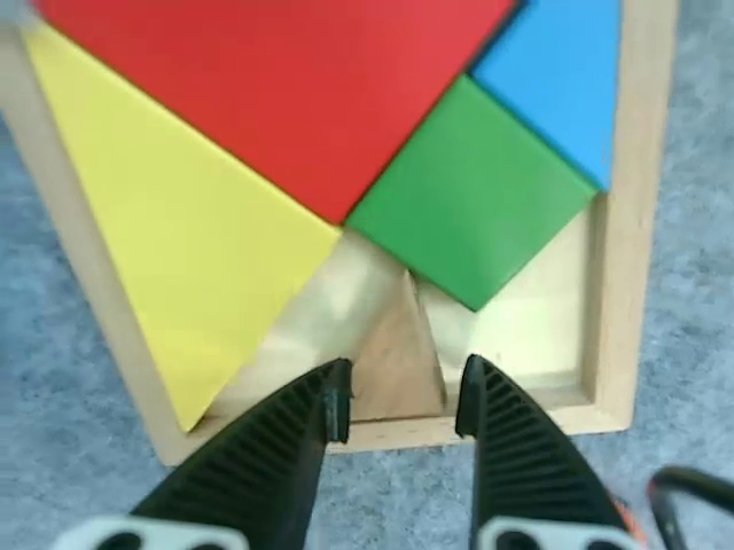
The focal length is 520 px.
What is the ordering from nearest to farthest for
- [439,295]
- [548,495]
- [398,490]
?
[548,495] → [439,295] → [398,490]

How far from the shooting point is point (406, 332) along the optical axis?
0.381 feet

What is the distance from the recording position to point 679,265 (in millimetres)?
115

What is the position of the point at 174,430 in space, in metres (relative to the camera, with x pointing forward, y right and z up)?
(0.137, -0.054, -0.041)

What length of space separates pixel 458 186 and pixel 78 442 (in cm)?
12.7

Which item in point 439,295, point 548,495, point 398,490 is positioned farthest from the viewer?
point 398,490

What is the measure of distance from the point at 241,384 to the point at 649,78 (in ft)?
0.366

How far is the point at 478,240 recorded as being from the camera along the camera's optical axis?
10.3 cm

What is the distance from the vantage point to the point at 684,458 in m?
0.142

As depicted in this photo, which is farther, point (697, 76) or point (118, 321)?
point (118, 321)

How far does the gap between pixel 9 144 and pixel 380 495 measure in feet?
0.419

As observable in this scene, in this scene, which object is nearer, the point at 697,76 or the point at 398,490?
the point at 697,76

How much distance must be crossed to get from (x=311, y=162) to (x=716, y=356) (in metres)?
0.108

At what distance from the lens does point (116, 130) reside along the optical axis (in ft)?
0.317

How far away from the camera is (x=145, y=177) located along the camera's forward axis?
0.330ft

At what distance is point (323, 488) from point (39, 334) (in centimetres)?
8.6

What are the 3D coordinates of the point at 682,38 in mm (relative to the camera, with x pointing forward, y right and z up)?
(94, 55, 43)

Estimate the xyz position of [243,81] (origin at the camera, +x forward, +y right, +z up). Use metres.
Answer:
(0.091, -0.024, 0.034)

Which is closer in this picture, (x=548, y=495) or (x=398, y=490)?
(x=548, y=495)

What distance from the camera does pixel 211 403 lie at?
0.136 meters

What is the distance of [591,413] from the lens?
0.424 feet

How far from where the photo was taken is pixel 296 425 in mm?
99

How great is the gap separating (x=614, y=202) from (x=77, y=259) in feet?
0.370
